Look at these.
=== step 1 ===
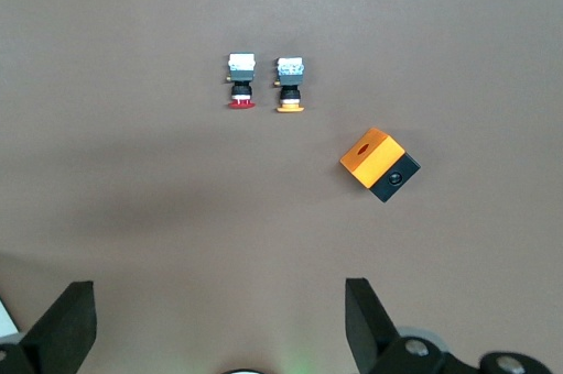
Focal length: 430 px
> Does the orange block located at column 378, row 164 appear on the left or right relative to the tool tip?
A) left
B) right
B
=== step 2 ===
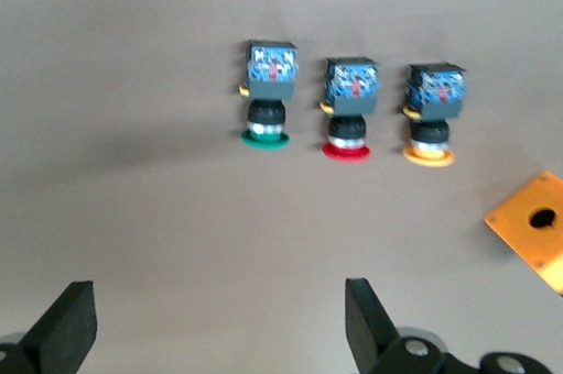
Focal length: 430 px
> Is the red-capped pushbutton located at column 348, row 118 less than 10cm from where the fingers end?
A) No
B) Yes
A
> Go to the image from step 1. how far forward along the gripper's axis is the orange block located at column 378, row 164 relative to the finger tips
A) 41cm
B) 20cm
A
